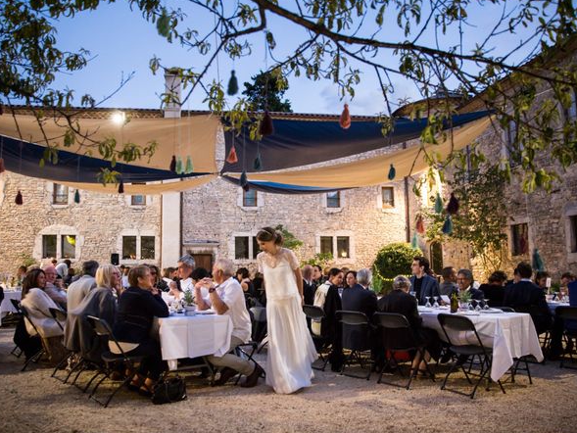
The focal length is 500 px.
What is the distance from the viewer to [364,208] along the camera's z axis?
22367 millimetres

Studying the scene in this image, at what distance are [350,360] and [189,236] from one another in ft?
48.4

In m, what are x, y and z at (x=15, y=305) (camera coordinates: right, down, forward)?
(-4.48, 1.45, 8.26)

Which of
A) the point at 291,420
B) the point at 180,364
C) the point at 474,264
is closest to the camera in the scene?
the point at 291,420

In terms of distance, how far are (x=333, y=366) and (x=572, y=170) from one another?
10.5 meters

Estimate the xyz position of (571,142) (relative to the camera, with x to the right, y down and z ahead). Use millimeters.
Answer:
(1504, -393, 2685)

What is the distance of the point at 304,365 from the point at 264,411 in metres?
0.97

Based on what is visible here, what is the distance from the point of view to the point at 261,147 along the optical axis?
6.58 meters

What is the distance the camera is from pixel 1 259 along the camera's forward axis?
1993 centimetres

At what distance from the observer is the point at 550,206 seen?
14472 millimetres

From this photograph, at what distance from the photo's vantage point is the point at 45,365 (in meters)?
6.65

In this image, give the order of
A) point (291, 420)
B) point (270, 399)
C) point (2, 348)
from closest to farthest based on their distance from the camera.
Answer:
point (291, 420)
point (270, 399)
point (2, 348)

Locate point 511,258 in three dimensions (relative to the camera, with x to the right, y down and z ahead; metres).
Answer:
(7.08, 1.32, 15.99)

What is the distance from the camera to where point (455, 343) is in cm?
530

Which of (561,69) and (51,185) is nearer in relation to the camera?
(561,69)

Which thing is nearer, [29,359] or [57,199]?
[29,359]

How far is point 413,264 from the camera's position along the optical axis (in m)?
7.34

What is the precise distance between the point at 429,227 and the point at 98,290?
50.9ft

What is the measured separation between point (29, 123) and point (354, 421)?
4.68 meters

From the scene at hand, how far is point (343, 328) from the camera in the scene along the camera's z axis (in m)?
6.05

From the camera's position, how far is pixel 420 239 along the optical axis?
70.3 feet

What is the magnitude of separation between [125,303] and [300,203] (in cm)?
1739

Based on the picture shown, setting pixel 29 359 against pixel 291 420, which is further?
pixel 29 359
